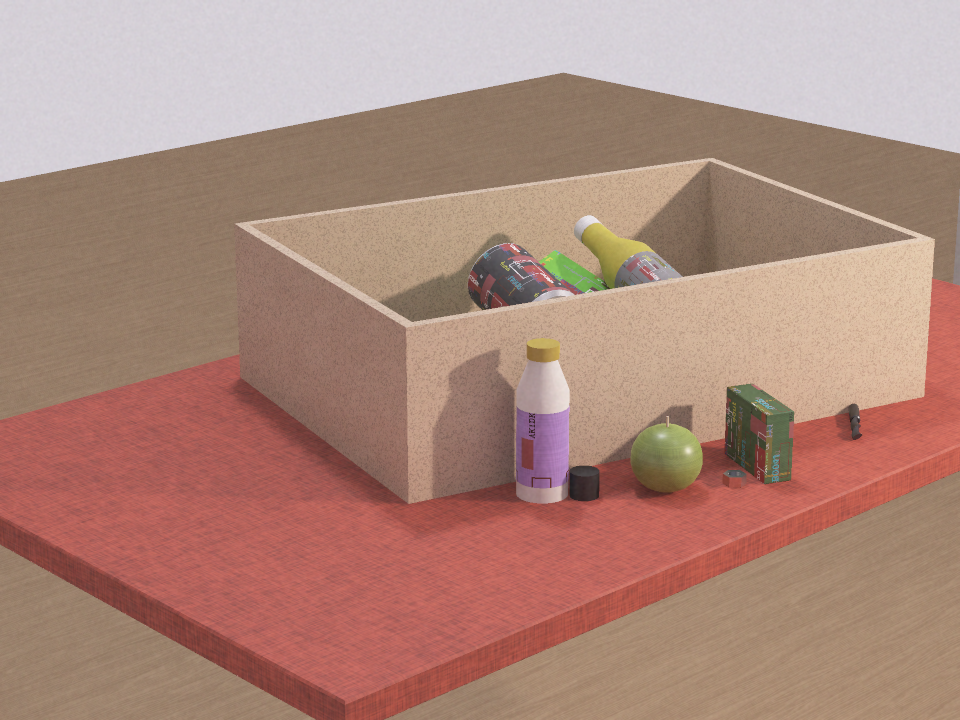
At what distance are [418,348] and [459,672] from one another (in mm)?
354

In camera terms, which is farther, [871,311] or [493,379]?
[871,311]

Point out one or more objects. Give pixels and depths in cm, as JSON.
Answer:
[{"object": "nut", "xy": [734, 478], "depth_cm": 203.6}, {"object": "bottle", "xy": [542, 426], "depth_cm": 198.0}]

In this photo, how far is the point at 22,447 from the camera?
7.027 ft

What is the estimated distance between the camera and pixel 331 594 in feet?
5.971

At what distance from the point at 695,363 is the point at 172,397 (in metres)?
0.554

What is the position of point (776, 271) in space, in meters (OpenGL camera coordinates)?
(0.289, 0.086, -2.133)

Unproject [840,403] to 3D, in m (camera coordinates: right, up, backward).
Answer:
(0.366, -0.044, -2.222)

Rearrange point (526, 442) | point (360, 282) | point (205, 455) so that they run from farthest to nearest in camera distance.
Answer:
point (360, 282)
point (205, 455)
point (526, 442)

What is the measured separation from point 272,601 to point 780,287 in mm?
634

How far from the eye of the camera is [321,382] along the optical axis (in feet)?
7.025

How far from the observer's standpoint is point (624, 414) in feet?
6.869

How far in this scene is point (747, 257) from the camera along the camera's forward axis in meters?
2.499

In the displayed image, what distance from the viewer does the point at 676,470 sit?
1.997 meters

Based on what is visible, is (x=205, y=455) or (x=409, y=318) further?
(x=409, y=318)

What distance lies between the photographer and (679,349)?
2.103 meters

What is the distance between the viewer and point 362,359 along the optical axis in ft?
6.709

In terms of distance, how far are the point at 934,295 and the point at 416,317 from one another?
0.646 meters
